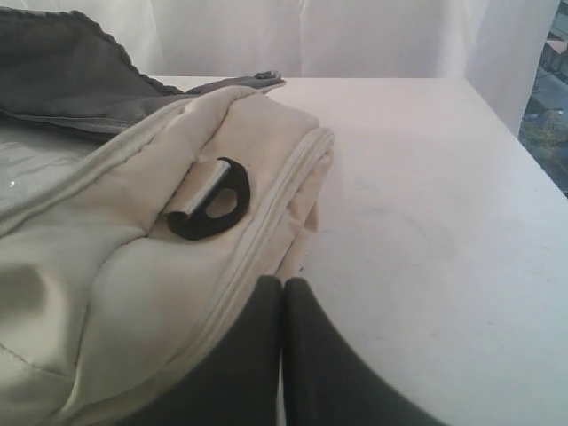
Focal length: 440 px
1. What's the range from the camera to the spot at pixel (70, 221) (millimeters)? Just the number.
179
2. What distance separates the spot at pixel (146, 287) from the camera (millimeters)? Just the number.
165
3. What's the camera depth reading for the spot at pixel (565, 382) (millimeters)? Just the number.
269
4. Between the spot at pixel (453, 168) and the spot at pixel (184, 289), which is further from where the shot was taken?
spot at pixel (453, 168)
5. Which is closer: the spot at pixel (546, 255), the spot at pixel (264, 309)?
spot at pixel (264, 309)
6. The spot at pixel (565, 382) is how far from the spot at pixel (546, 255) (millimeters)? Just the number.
121
